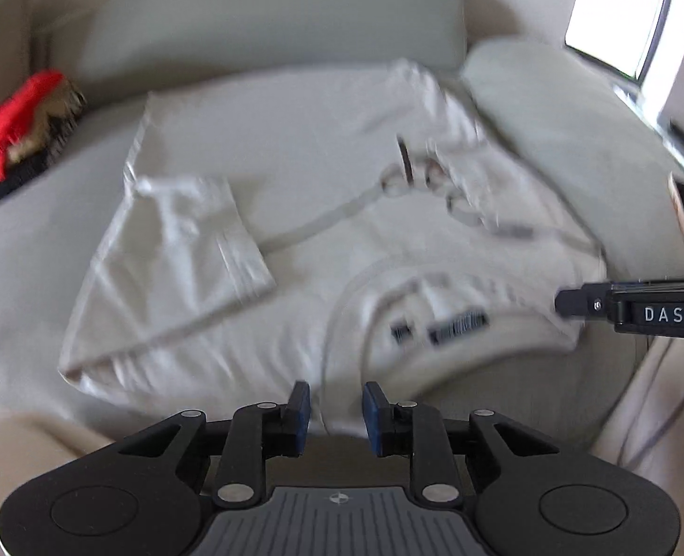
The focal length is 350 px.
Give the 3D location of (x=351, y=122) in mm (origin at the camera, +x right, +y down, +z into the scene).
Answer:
(13, -213, 441)

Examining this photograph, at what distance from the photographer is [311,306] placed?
8.34 inches

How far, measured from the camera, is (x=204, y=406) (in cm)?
16.3

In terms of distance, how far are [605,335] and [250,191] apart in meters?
0.34

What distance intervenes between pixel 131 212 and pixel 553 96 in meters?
0.64

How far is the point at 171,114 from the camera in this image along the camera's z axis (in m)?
0.47

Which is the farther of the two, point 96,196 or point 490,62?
point 490,62

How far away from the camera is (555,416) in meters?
0.19

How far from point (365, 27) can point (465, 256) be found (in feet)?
1.67

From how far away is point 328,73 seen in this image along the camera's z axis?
551 millimetres

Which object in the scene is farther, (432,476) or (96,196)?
(96,196)

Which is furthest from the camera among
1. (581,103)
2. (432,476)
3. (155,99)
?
(155,99)

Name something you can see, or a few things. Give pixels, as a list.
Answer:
- grey sofa seat [29, 269]

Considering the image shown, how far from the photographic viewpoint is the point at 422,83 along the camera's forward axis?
0.56 meters

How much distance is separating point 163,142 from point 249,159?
0.486 ft

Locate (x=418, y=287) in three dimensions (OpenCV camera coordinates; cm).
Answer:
(5.1, 0.6, 22.5)

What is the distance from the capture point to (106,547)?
1.32 inches

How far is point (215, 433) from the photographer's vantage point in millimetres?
83
